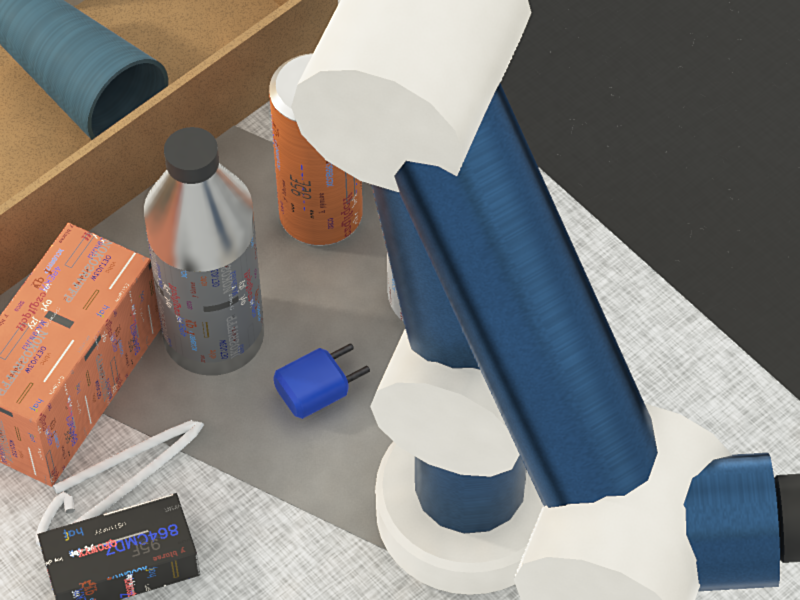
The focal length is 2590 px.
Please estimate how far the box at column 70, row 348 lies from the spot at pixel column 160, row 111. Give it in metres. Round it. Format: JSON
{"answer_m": 0.2}
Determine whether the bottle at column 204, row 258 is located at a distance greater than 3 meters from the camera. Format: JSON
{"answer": false}
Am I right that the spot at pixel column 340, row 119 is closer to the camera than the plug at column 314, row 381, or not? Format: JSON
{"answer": true}
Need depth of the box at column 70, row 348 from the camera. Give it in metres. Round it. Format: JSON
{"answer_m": 1.5}
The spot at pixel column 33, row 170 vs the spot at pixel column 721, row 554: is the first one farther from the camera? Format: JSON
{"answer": true}
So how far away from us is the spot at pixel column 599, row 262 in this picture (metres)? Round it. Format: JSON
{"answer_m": 1.6}
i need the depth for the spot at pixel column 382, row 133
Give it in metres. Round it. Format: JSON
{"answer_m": 1.2}
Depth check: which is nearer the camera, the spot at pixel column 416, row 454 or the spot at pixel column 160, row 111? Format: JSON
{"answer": "spot at pixel column 416, row 454"}
